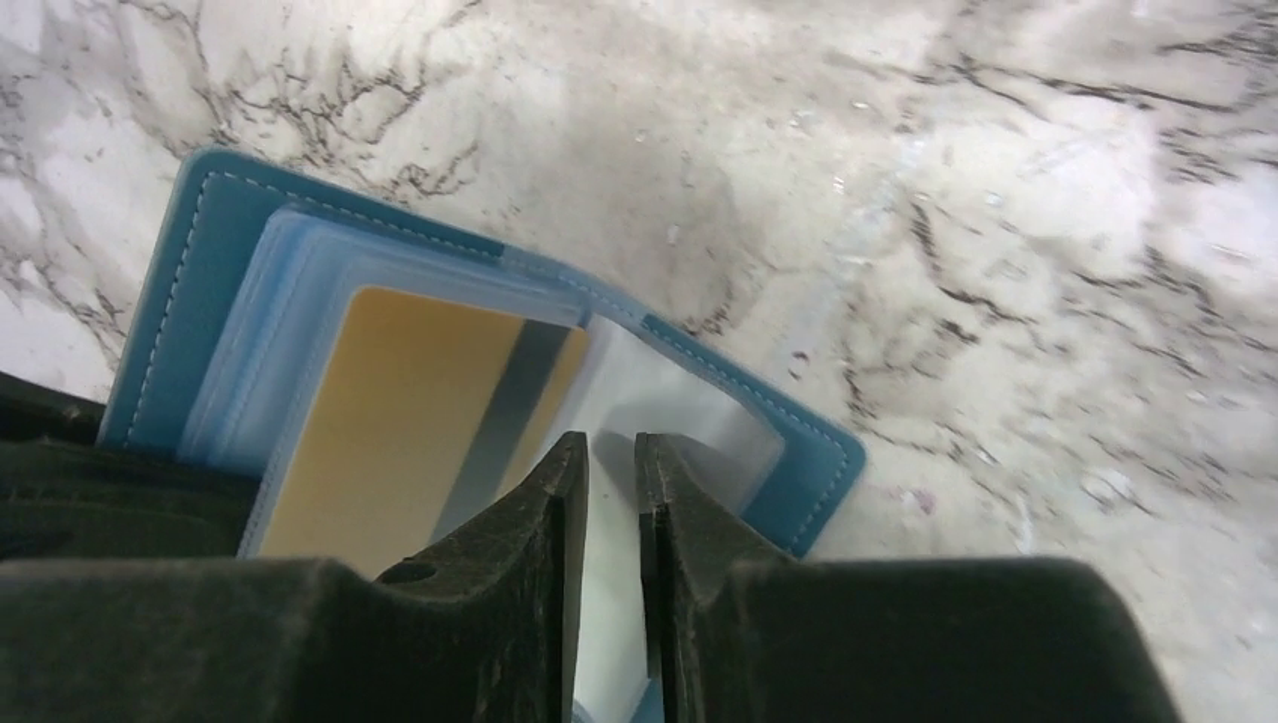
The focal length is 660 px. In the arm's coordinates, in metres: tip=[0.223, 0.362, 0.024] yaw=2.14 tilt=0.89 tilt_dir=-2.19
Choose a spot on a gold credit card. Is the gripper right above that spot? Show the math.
Gold credit card: pixel (385, 422)
Spot straight below the gripper: (623, 442)
Error right in the picture ≈ -0.027 m
Error up in the picture ≈ 0.010 m
Picture right, in the arm's axes = (cos(yaw), sin(yaw)) = (cos(2.14), sin(2.14)) = (-0.539, 0.842)
Picture up, in the arm's axes = (-sin(yaw), cos(yaw)) = (-0.842, -0.539)
Move = error right × picture right + error up × picture up = -0.027 × (-0.539, 0.842) + 0.010 × (-0.842, -0.539) = (0.006, -0.028) m
Target = tip + move = (0.223, 0.362) + (0.006, -0.028) = (0.229, 0.334) m
Distance to move = √(0.006² + (-0.028)²) = 0.029 m
Lined up (within 0.02 m)? 0.029 ≥ 0.02, so no
